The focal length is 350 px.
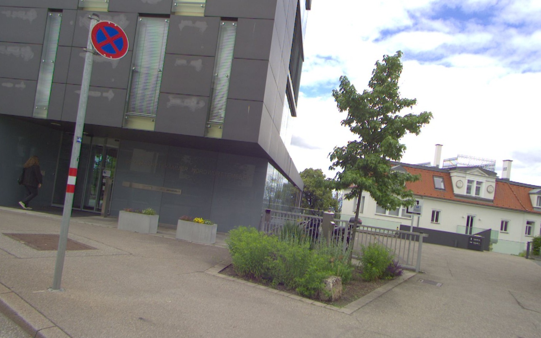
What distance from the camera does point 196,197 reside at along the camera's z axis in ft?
42.8

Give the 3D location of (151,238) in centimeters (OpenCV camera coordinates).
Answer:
(-306, 172, 922)

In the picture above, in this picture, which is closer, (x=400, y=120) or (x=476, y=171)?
(x=400, y=120)

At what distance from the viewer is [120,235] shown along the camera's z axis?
29.0 ft

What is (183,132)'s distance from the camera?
9.87 m

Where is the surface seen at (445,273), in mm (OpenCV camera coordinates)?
(5449, 3132, 10636)

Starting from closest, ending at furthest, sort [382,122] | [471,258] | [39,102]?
[382,122] → [39,102] → [471,258]

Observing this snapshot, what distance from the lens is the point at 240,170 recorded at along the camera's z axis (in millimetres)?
12948

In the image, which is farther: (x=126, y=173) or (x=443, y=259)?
(x=443, y=259)

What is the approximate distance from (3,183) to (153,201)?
14.9 feet

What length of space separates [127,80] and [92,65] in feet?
21.9

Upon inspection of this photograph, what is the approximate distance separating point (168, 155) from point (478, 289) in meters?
10.7

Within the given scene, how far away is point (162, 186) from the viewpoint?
43.4ft

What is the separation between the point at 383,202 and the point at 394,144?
1382 millimetres

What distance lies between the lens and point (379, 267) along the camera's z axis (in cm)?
743

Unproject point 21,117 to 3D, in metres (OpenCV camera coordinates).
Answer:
(-7.66, -1.49, 11.45)

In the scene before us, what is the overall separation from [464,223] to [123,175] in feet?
111

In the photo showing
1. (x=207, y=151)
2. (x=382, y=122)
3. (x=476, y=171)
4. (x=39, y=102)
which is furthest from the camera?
(x=476, y=171)

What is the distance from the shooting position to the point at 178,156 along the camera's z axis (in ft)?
43.5

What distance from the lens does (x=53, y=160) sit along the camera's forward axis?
13.6m

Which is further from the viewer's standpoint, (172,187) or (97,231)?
(172,187)

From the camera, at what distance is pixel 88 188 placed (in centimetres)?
414

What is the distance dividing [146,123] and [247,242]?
5835mm
